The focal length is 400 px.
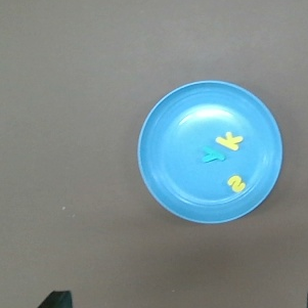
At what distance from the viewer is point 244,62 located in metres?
0.54

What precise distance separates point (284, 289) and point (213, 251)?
4.71 inches

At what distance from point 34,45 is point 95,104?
0.389 feet

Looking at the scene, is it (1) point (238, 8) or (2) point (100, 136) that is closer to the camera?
(1) point (238, 8)

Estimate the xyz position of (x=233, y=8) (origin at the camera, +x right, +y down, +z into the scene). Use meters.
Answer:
(0.111, -0.203, 0.540)

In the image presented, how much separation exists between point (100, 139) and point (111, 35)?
14.8 cm

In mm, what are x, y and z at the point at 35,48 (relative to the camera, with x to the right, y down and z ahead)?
(-165, -149, 589)

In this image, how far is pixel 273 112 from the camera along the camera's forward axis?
21.42 inches

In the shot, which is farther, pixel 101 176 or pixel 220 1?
pixel 101 176

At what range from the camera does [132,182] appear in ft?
1.92

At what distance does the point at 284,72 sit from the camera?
0.54 metres

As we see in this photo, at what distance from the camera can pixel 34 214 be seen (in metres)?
0.61

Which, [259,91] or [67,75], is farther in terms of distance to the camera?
[67,75]

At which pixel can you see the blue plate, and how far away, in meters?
[183,177], 0.564 meters

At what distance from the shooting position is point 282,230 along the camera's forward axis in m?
0.56

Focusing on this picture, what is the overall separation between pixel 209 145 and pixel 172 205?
3.85 inches

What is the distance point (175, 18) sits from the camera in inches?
21.81

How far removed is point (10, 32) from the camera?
593 millimetres
